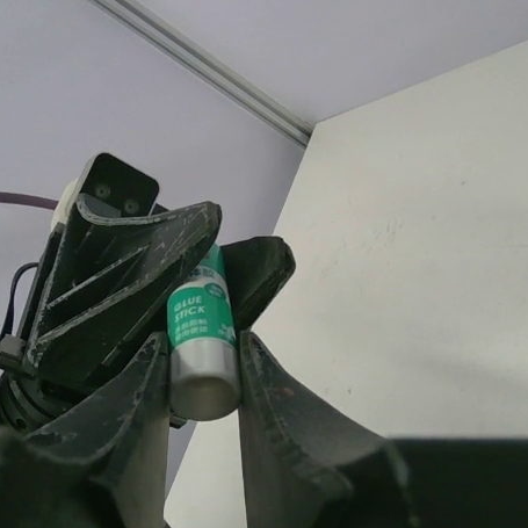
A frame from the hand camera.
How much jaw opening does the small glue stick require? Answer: Roughly 1.9 cm
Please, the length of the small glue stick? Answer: Roughly 4.6 cm
